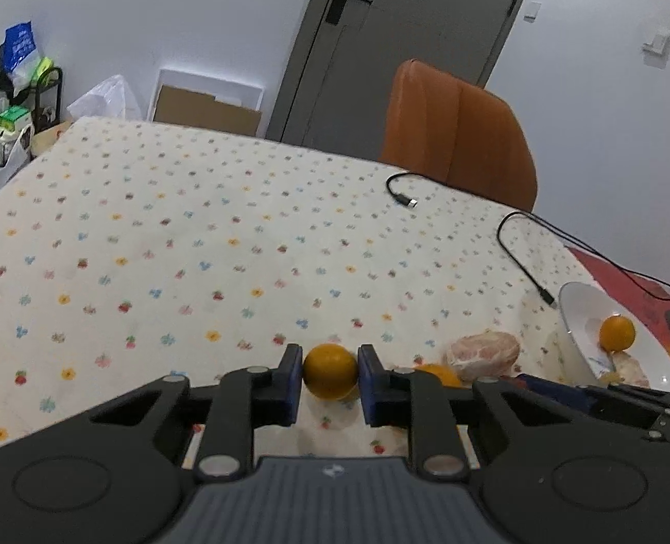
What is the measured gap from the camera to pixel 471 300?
1.038ft

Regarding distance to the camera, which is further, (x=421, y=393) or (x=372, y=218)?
(x=372, y=218)

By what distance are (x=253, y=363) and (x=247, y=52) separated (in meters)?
1.550

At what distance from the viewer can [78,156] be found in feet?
0.948

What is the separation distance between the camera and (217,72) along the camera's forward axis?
1.402 metres

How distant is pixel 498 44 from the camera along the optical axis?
4.769 feet

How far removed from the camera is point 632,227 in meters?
0.858

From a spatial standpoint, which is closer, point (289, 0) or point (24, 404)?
point (24, 404)

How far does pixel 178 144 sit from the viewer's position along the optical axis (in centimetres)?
36.9

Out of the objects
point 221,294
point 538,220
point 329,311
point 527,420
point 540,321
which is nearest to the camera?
point 527,420

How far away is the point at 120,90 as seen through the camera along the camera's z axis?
3.904 ft

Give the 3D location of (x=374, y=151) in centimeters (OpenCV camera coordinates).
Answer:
(18.7, -56.7, 174.4)

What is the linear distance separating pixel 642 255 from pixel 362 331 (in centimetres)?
101.8

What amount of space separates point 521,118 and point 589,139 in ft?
1.277

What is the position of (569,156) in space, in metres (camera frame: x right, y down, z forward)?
(0.816, -0.398, 1.111)

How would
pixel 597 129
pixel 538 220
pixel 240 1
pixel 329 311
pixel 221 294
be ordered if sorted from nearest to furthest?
pixel 221 294
pixel 329 311
pixel 538 220
pixel 597 129
pixel 240 1

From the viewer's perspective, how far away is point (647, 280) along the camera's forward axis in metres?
0.638

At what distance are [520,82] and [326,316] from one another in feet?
5.253

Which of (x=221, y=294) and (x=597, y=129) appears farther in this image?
(x=597, y=129)

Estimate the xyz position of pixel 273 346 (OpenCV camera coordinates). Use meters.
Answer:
(-0.034, 0.042, 0.211)

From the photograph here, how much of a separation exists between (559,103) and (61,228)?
4.956 ft

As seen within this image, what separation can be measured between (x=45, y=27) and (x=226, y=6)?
0.847 m

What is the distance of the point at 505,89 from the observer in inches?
57.01
